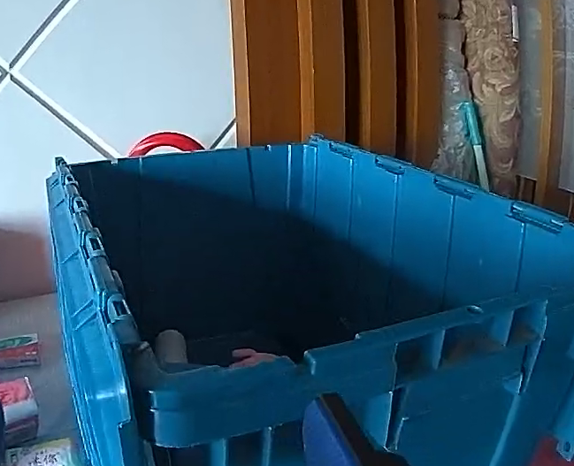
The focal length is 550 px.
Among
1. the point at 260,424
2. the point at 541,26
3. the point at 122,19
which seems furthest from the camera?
the point at 541,26

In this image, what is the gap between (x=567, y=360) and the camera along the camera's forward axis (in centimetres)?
38.7

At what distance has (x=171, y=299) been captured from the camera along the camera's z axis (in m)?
0.81

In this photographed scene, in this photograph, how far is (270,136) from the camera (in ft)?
3.51

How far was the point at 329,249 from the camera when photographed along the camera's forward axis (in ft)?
2.64

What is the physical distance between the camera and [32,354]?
739 mm

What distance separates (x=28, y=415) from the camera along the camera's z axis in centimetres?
52.8

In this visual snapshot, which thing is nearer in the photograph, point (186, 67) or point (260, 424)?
point (260, 424)

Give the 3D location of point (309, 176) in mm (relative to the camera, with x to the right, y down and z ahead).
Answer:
(37, -87, 841)

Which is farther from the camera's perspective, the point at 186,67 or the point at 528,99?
the point at 528,99

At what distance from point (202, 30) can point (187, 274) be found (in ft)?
1.74

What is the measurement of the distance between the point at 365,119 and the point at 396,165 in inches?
20.06

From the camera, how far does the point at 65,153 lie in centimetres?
96.4

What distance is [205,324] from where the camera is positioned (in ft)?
2.76

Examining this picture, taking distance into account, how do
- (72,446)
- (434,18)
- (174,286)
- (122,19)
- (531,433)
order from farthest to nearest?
1. (434,18)
2. (122,19)
3. (174,286)
4. (72,446)
5. (531,433)

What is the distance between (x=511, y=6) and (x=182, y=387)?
1386 millimetres

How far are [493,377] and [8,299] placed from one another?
947 mm

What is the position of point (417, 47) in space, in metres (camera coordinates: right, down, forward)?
(0.310, -0.413, 1.165)

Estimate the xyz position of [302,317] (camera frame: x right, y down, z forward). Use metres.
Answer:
(0.028, 0.136, 0.878)

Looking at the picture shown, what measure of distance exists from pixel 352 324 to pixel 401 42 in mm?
716

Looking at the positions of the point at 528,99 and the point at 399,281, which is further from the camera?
the point at 528,99

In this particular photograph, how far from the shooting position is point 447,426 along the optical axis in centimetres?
32.7

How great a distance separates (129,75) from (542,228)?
31.88 inches
